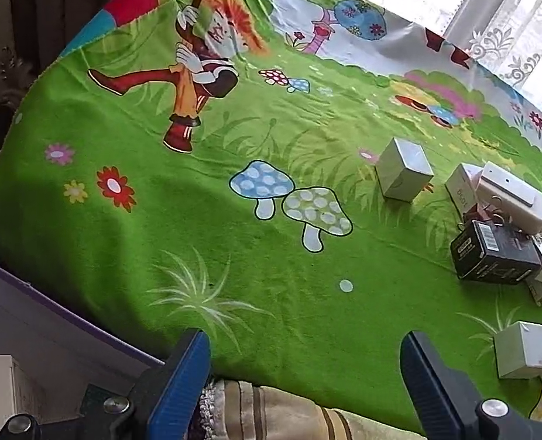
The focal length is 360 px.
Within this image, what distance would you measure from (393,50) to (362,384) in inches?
21.39

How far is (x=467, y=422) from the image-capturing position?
6.3 cm

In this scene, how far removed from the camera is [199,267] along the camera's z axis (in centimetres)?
23.1

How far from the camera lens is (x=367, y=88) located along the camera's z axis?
0.454 meters

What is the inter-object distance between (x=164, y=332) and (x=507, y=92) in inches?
27.31

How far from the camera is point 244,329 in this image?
0.212 meters

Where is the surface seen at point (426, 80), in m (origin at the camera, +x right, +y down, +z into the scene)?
(0.255, -0.238, 0.532)

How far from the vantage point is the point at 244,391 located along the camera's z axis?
18.5 centimetres

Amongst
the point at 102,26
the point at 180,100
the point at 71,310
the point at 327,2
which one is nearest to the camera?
the point at 71,310

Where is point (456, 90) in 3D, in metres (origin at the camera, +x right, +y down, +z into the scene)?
(0.311, -0.227, 0.530)

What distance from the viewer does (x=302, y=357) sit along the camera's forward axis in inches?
8.25

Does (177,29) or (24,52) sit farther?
(24,52)

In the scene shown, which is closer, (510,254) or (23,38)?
(510,254)

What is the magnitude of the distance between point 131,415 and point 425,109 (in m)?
0.521

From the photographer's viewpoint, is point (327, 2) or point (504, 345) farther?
point (327, 2)

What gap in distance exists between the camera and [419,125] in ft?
1.420

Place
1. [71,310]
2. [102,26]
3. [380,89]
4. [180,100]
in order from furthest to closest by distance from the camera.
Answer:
1. [380,89]
2. [180,100]
3. [102,26]
4. [71,310]

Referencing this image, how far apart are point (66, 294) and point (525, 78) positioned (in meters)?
0.792

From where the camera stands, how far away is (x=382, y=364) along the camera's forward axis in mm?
218

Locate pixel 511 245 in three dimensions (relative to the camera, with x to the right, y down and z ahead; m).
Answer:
(0.214, 0.021, 0.271)

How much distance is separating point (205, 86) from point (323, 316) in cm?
25.7

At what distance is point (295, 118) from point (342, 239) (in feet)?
0.494

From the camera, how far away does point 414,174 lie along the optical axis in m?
0.296
